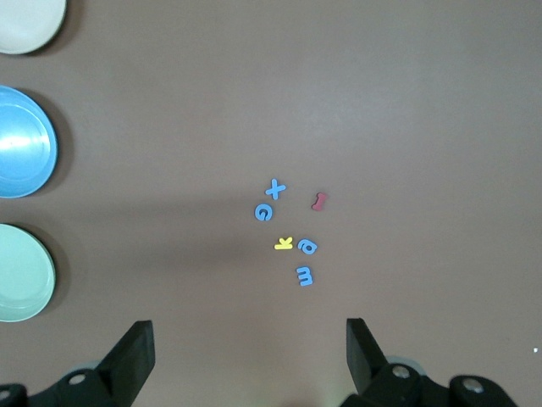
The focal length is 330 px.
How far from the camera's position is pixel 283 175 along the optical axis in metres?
0.594

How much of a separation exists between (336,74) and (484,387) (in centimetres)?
54.3

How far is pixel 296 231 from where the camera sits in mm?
612

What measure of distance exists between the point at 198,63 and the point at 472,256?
60.9 centimetres

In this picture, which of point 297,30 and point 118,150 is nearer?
point 297,30

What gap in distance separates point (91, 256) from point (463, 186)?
0.713m

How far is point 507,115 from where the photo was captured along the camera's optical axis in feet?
1.837

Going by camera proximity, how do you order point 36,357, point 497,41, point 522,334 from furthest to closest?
point 36,357
point 522,334
point 497,41

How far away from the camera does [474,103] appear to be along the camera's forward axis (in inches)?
21.98

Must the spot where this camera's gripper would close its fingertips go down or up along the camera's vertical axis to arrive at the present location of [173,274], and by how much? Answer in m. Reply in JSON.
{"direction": "down", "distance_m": 0.075}

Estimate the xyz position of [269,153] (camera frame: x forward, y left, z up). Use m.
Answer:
(0.588, 0.005, 0.091)

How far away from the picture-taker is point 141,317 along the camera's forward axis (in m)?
0.656

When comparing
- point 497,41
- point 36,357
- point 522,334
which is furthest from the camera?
point 36,357

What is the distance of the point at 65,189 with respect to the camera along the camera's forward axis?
61.3cm

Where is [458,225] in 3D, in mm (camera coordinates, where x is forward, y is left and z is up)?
(598, -341, -39)

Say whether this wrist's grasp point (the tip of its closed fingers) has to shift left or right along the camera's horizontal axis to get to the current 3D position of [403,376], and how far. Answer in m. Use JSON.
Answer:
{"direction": "right", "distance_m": 0.051}

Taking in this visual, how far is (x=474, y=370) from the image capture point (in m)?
0.649

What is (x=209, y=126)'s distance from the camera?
1.912ft

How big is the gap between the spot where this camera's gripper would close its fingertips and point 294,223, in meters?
0.449

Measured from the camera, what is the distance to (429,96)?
1.835 feet

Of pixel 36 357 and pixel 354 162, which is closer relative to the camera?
pixel 354 162

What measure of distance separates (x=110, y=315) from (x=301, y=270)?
39.7 centimetres

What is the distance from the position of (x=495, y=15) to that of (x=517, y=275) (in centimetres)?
46.1

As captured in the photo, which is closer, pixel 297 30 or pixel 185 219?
pixel 297 30

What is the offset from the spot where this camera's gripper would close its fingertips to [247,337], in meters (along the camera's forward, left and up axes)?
(0.491, 0.039, -0.207)

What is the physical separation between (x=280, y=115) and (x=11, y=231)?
55.1 centimetres

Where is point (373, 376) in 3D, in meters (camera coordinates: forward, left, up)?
(0.111, -0.035, -0.059)
